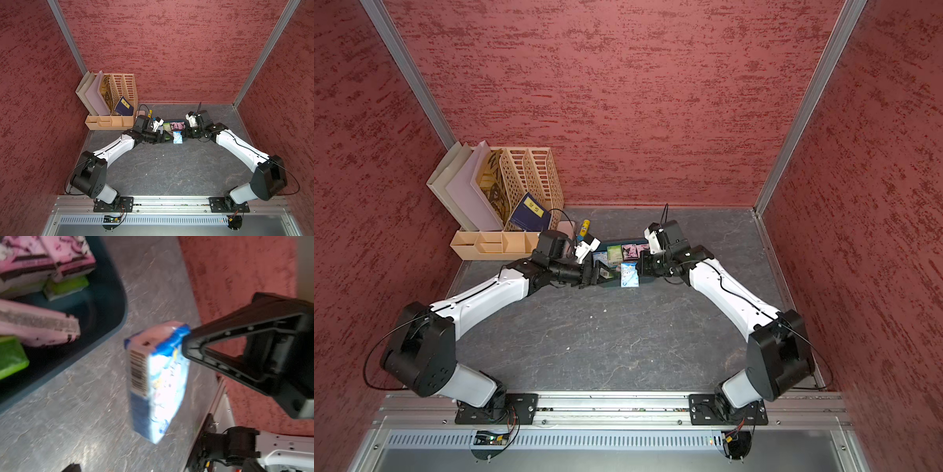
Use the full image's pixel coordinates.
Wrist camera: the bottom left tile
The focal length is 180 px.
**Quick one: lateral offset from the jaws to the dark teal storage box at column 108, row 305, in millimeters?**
left 76 mm

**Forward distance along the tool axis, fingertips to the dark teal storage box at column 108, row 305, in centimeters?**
about 20.4 cm

